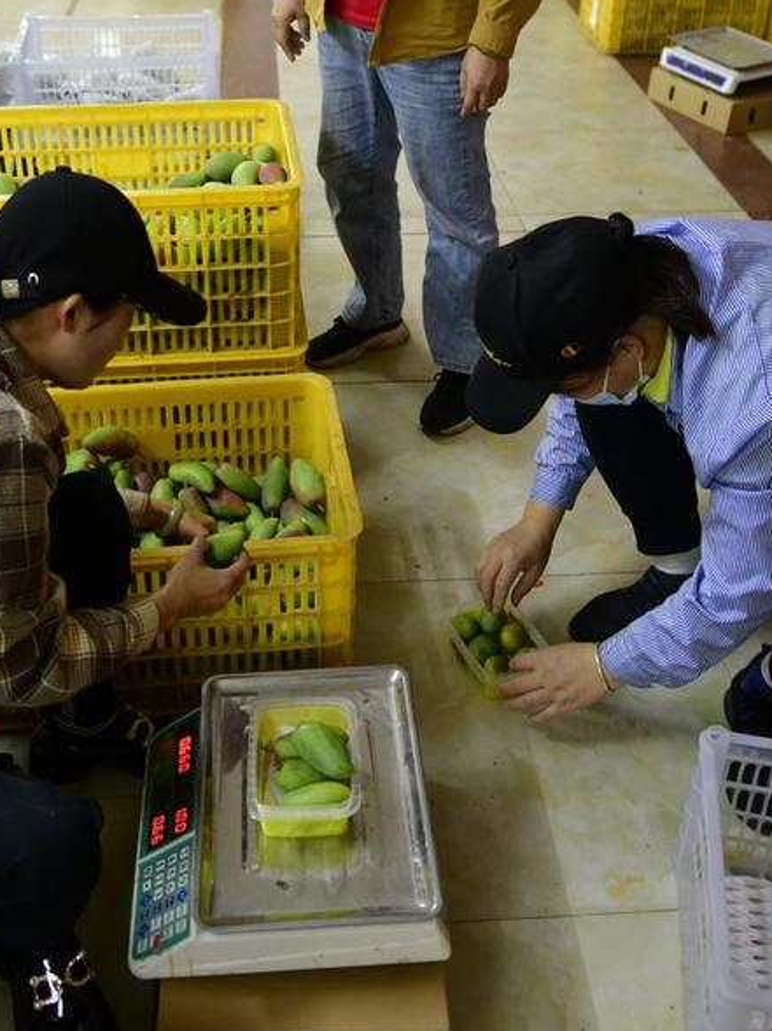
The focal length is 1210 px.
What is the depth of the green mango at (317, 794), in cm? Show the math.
Endpoints: (284, 792), (352, 802)
Actual size ≈ 9.8 cm
Apparent size = √((352 − 284)² + (802 − 792)²) = 69 px
Distance from the camera = focal length × actual size ÷ apparent size = 1210 × 9.8 ÷ 69 = 171.9 cm
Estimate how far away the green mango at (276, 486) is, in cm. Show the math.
Endpoints: (275, 457), (273, 515)
Actual size ≈ 11.4 cm
Apparent size = √((275 − 273)² + (515 − 457)²) = 58 px
Distance from the camera = focal length × actual size ÷ apparent size = 1210 × 11.4 ÷ 58 = 237.8 cm
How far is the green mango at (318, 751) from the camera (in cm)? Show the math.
Endpoints: (290, 734), (353, 765)
Actual size ≈ 10.5 cm
Apparent size = √((353 − 290)² + (765 − 734)²) = 70 px
Distance from the camera = focal length × actual size ÷ apparent size = 1210 × 10.5 ÷ 70 = 181.5 cm
